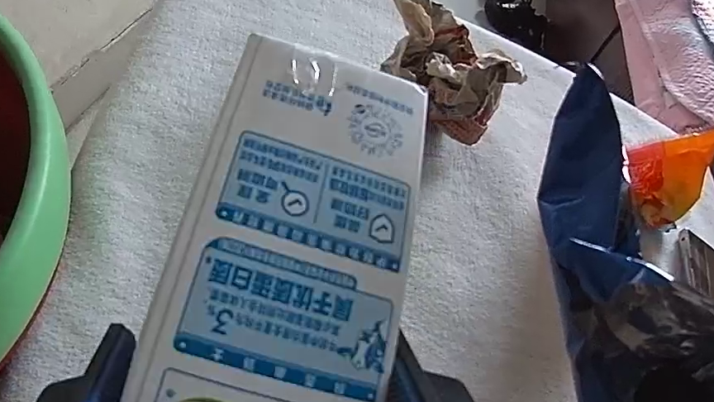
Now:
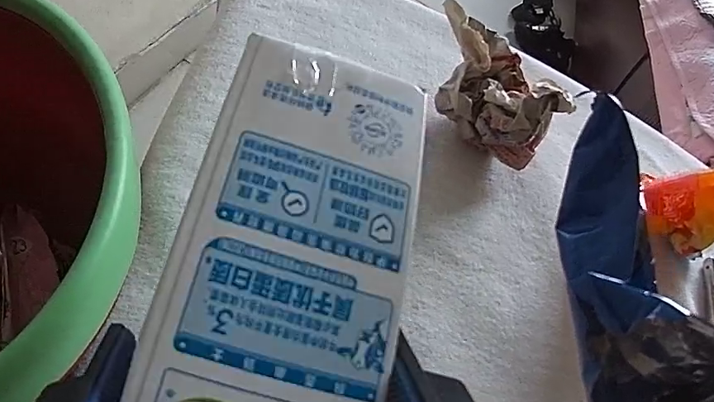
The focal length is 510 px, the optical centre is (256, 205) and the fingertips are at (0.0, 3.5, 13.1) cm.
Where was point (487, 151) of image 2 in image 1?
[435, 127]
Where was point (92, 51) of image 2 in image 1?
[21, 49]
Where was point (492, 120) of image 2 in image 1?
[437, 94]
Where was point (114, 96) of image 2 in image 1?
[39, 91]
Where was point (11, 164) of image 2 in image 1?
out of view
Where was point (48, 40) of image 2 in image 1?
out of view
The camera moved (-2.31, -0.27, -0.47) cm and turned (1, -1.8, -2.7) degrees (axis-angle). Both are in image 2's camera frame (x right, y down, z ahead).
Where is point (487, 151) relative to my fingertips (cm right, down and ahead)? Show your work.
Same point in image 1: (435, 127)
Lens distortion: too large to triangulate
Depth ≈ 28.7 cm
Right of the camera ≈ 14.1 cm
Down from the camera ≈ -3.3 cm
From the fingertips = (right, down, depth) − fingertips = (14.1, -3.3, 28.7) − (0.0, 3.5, 13.1) = (14.1, -6.8, 15.6) cm
Is that point where the fingertips would close? no
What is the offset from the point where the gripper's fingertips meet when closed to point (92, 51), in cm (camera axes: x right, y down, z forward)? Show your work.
Same point in image 1: (21, 49)
Lens distortion: too large to triangulate
Depth ≈ 21.6 cm
Right of the camera ≈ -7.4 cm
Down from the camera ≈ -7.0 cm
From the fingertips = (right, down, depth) − fingertips = (-7.4, -7.0, 21.6) − (0.0, 3.5, 13.1) = (-7.4, -10.5, 8.5) cm
Is that point where the fingertips would close? no
